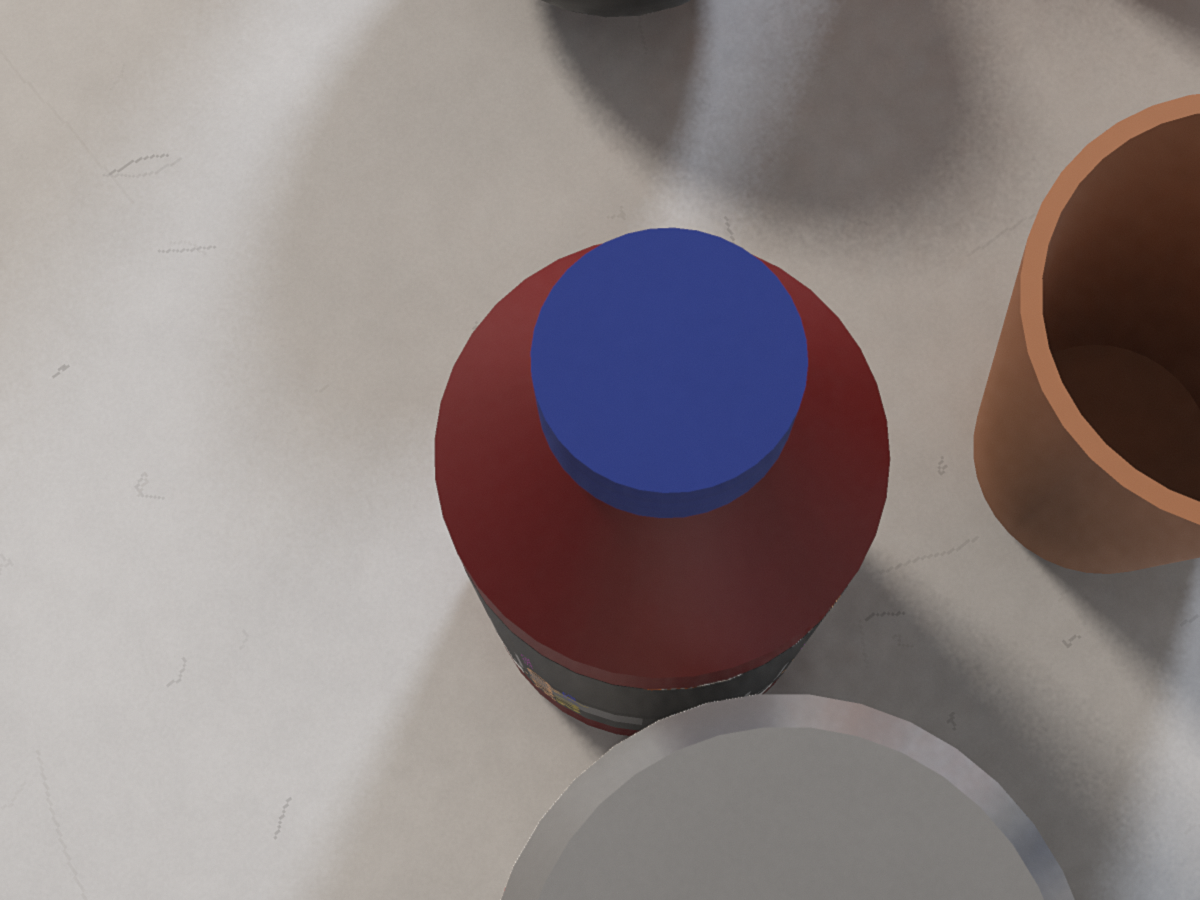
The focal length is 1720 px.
**What is the Euclidean distance between pixel (x=561, y=247) and the bottle at (x=659, y=473)?**
Straight line: 15.5 centimetres.

**What distance is pixel (x=377, y=181) from the camera at?**
33.5 centimetres, roughly.

**Which one is farther, camera-wise: pixel (x=1131, y=340) or pixel (x=766, y=359)?**
That's pixel (x=1131, y=340).

**Is the bottle at (x=659, y=473) more distant from the camera than 10 centimetres?**
Yes

